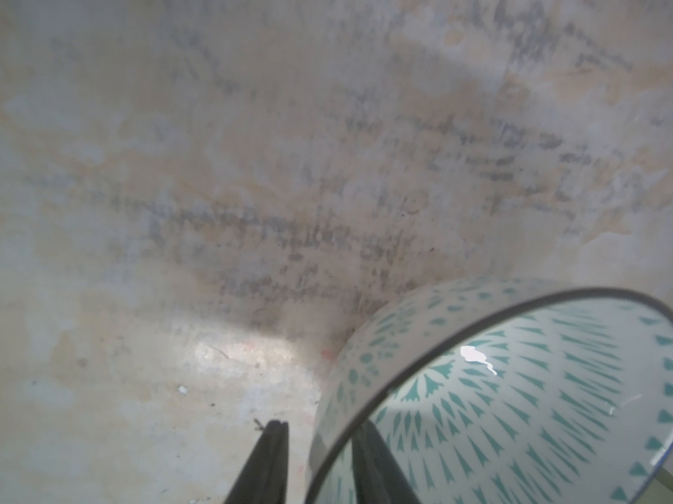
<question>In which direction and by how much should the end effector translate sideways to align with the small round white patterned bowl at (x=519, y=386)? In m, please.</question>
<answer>Something like 0.085 meters right.</answer>
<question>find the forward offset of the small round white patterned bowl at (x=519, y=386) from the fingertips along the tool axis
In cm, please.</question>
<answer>Close to 2.0 centimeters.</answer>
